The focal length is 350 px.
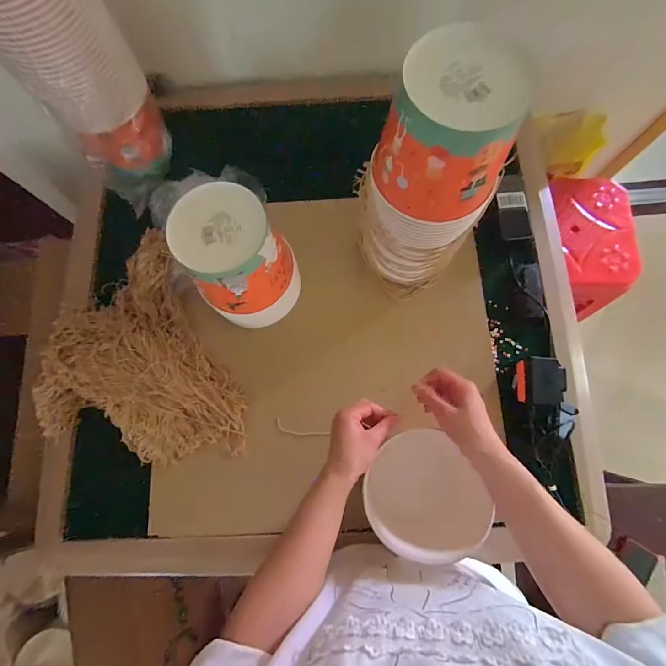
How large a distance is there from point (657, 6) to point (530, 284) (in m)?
1.070

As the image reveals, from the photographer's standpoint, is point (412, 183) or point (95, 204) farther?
point (95, 204)

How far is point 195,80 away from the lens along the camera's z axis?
70.9cm

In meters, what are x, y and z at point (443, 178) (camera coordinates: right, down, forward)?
(0.120, -0.168, 0.376)

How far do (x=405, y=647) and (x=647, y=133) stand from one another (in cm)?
147.9

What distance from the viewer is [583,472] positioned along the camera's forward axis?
0.569 m

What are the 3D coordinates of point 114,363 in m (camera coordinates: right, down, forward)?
(-0.355, 0.049, 0.562)

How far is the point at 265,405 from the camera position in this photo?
1.971ft

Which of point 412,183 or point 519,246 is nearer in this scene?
point 412,183

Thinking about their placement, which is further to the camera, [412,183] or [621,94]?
[621,94]

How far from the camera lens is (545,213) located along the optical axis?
26.37 inches

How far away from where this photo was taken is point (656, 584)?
0.799 metres

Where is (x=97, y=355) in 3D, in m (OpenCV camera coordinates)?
(-0.384, 0.037, 0.566)

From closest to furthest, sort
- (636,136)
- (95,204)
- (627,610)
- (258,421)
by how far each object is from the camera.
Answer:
1. (627,610)
2. (258,421)
3. (95,204)
4. (636,136)

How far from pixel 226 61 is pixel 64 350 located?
0.648 meters

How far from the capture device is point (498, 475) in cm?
38.3

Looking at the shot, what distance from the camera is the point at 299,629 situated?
0.332 meters

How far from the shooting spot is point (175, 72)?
68.4 centimetres

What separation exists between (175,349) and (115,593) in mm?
524

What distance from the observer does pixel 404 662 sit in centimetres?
26.2

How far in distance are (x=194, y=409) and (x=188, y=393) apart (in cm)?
2.9

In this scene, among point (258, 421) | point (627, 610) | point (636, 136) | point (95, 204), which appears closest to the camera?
point (627, 610)

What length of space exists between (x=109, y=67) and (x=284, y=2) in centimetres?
38.1
